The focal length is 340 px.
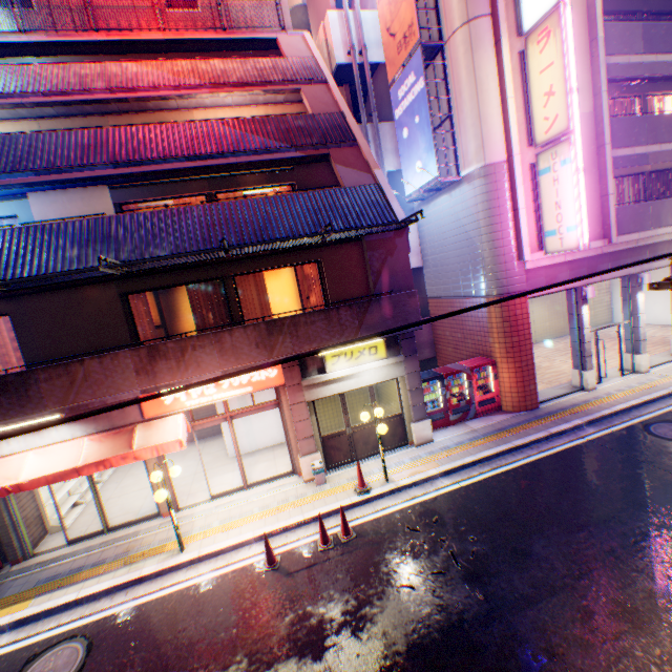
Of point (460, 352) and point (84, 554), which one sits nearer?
point (84, 554)

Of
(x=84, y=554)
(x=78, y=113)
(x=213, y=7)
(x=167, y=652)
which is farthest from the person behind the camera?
(x=213, y=7)

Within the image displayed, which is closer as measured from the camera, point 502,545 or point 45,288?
point 502,545

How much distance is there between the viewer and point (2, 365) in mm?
9148

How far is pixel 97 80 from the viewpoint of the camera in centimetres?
1142

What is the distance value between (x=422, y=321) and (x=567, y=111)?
11644mm

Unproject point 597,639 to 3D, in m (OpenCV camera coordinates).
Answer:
(4.12, 4.78, 5.29)

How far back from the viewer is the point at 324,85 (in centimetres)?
1295

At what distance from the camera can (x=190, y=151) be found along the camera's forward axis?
10336mm

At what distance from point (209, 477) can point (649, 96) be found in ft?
78.6

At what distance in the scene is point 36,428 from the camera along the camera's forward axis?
2.11 meters

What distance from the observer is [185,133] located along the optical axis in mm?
10703

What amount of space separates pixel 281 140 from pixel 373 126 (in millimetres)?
6252

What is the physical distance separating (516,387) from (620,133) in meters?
10.1

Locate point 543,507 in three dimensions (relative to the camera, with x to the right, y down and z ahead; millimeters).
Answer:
(5044, 4175, 8172)

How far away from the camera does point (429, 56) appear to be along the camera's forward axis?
1250 centimetres

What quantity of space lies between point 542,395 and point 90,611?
1589 cm

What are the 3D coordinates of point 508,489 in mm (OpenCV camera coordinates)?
(4639, 4131, 9023)

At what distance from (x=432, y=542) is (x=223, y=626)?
4715 mm

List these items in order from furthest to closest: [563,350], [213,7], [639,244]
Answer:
[563,350], [213,7], [639,244]

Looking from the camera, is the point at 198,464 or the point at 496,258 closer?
the point at 496,258

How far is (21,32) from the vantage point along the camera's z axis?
12219mm

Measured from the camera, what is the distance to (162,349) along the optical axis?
8555 millimetres
